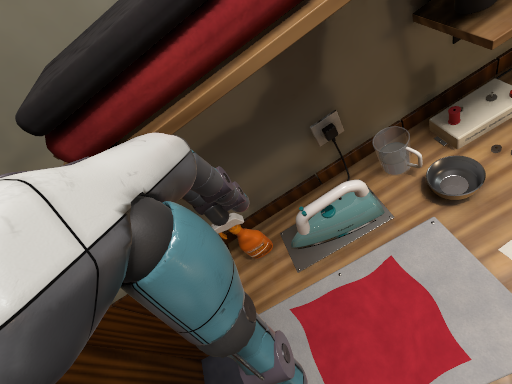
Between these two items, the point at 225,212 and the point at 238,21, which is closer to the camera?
the point at 225,212

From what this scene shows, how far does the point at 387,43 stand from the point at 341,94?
0.495 feet

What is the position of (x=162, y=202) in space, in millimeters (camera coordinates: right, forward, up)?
(-38, 112, -4)

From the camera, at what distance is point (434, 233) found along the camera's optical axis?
2.225 feet

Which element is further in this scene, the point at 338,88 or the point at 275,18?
the point at 338,88

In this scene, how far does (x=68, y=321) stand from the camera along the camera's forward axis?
2.56 inches

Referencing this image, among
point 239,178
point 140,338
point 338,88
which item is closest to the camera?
point 338,88

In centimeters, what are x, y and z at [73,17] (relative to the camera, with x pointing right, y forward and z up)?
(-30.8, 46.8, 29.5)

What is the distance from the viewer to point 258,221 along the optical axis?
38.39 inches

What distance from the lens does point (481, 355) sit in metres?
0.530

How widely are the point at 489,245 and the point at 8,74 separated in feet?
3.374

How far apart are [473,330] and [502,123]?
54.9cm

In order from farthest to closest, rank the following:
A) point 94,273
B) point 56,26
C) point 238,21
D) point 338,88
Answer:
point 338,88
point 56,26
point 238,21
point 94,273

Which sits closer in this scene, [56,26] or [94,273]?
[94,273]

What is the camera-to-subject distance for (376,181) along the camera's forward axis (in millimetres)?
841

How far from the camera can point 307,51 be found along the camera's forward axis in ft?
2.056

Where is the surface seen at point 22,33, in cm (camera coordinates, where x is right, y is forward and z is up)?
(-39.0, 46.3, 26.5)

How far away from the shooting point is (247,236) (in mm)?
816

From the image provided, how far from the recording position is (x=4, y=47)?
468 mm

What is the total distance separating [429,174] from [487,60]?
405 mm

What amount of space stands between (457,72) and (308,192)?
1.806 feet

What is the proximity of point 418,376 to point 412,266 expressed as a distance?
0.740ft

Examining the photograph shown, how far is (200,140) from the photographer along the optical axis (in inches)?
27.58
